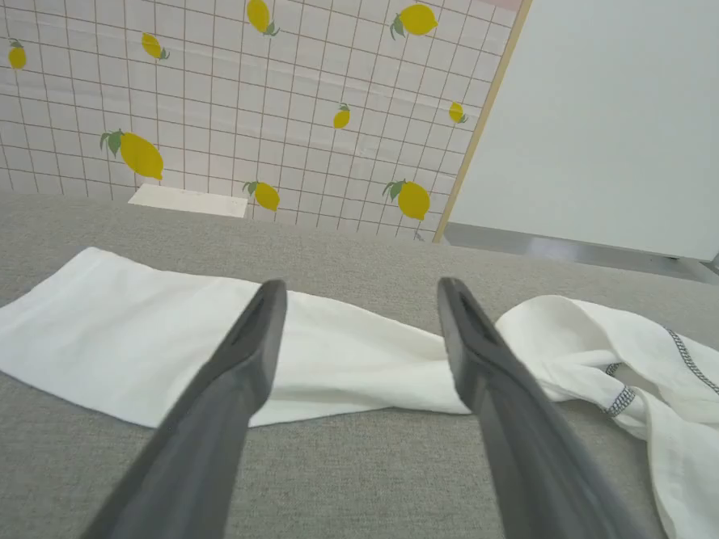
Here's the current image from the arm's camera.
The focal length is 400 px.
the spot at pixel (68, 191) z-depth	80.7 cm.
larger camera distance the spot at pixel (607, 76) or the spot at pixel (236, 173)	The spot at pixel (607, 76).
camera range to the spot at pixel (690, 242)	139.9 cm.
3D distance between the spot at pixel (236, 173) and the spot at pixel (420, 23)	46.2 cm.
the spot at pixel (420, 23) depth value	72.3 cm.
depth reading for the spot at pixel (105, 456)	16.2 cm.
